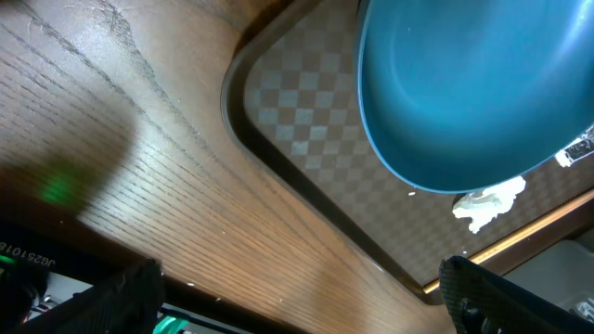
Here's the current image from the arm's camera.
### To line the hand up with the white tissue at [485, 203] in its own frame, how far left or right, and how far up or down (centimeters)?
right 18.1, down 8.6

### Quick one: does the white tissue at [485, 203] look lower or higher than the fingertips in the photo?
Higher.

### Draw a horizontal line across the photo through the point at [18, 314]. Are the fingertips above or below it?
Above.

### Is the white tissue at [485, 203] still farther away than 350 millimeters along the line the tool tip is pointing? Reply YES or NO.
NO.

